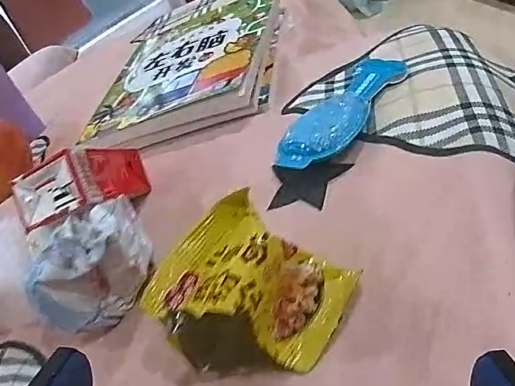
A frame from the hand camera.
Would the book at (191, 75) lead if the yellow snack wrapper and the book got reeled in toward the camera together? no
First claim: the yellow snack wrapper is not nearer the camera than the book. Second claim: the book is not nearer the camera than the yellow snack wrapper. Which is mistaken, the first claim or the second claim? the first claim
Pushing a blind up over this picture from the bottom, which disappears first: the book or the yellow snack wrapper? the yellow snack wrapper
